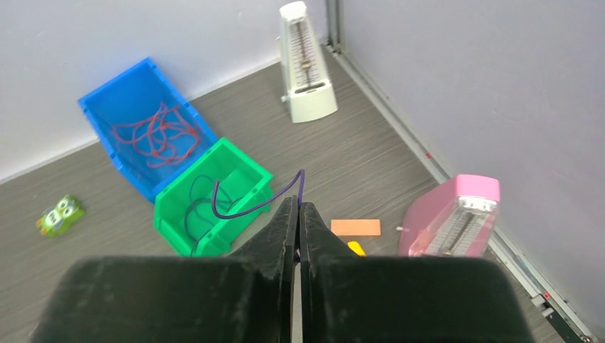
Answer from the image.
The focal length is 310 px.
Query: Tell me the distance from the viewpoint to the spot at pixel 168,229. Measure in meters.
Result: Somewhere near 0.481 meters.
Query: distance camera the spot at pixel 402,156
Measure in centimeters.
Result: Close to 54.1 centimeters.
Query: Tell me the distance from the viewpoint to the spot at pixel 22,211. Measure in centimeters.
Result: 59.0 centimeters or so.
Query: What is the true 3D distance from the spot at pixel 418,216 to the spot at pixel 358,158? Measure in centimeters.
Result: Around 17.9 centimeters, point to point.
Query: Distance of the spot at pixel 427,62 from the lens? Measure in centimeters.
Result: The spot at pixel 427,62 sits about 48.0 centimeters away.
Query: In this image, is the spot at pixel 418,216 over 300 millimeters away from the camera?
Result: yes
